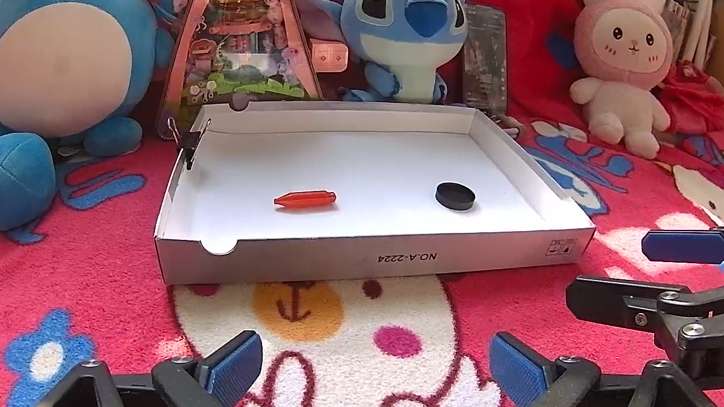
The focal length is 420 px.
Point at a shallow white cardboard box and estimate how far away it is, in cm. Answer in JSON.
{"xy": [370, 261], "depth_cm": 24.7}
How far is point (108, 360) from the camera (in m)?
0.178
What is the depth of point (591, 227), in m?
0.282
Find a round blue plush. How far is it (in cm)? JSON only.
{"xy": [65, 70], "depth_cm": 26.2}
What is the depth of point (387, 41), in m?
0.398
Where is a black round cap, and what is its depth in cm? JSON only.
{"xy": [454, 195], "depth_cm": 34.2}
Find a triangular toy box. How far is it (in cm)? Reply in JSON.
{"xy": [245, 25], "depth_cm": 36.1}
